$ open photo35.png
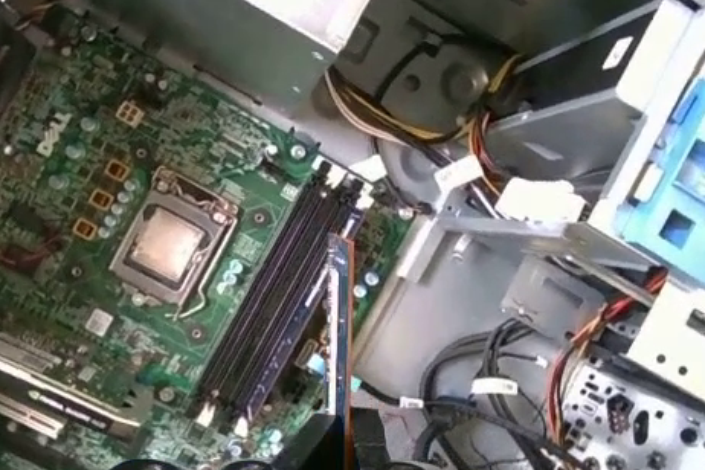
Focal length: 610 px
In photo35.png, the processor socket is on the left.
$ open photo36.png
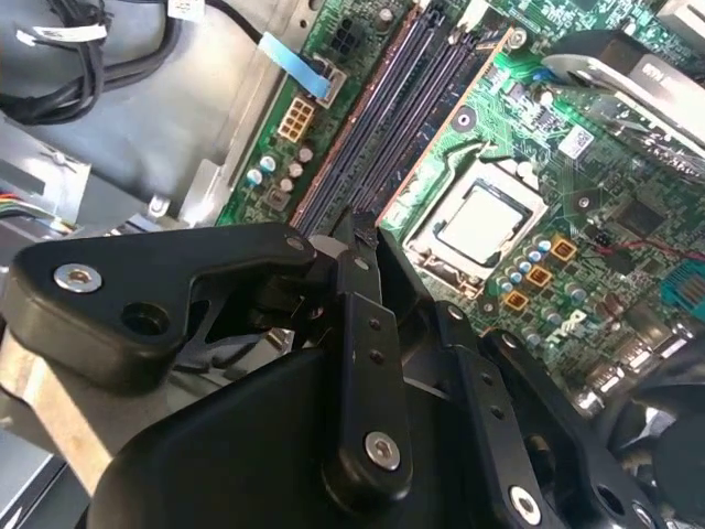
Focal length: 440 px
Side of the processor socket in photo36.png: right.
